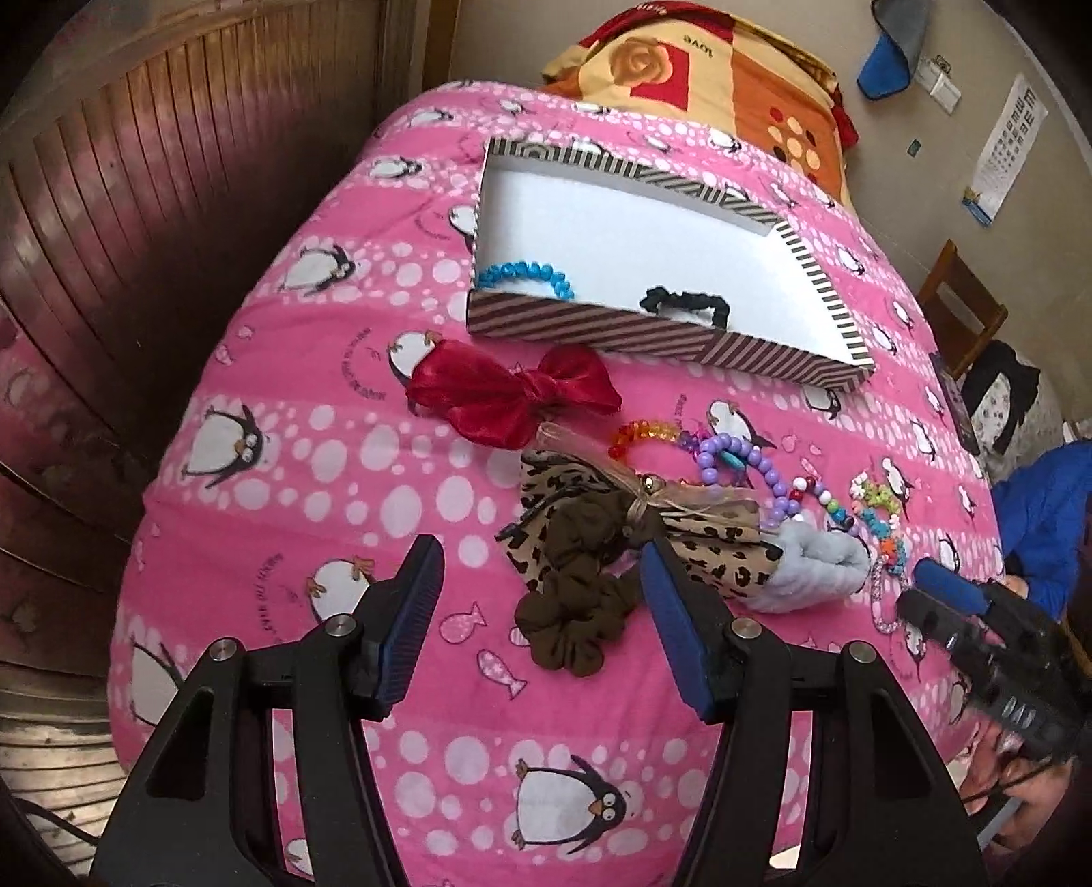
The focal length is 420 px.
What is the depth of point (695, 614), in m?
0.08
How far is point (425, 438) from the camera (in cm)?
20.0
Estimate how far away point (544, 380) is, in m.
0.21
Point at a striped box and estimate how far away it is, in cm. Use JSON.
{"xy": [506, 315], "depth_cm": 22.0}
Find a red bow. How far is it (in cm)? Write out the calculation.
Pixel: (495, 404)
Opposite edges: (406, 391), (620, 399)
Span in the image = sqrt((620 - 406)^2 + (399 - 391)^2) = 214 px
Actual span: about 10.8 cm
Distance from the camera = focal length * actual span / span in the image = 420 * 10.8 / 214 = 21.2 cm
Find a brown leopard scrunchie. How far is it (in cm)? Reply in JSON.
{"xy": [581, 604], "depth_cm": 16.2}
